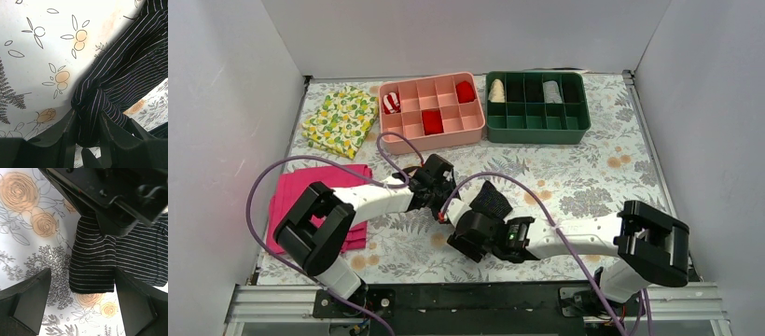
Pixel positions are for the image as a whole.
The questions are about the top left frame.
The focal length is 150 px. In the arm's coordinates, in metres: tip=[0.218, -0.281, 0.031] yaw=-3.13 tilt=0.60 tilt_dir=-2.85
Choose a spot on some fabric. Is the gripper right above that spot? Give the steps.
Fabric: at (134, 65)
Where the gripper would land: (87, 112)
Offset right in the picture: about 0.048 m
Offset up in the picture: about 0.039 m
Picture right, in the arm's axes = (cos(yaw), sin(yaw)) = (cos(-3.13), sin(-3.13)) = (-1.000, -0.012)
Picture up, in the arm's axes = (-sin(yaw), cos(yaw)) = (0.012, -1.000)
Move = offset right * picture right + offset up * picture up = 0.048 * (-1.000, -0.012) + 0.039 * (0.012, -1.000) = (-0.048, -0.040) m
Goal = tip + move = (0.218, -0.281) + (-0.048, -0.040) = (0.170, -0.321) m
Distance to move = sqrt((-0.048)^2 + (-0.040)^2) = 0.062 m
Lined up (within 0.02 m)? 0.062 >= 0.02, so no
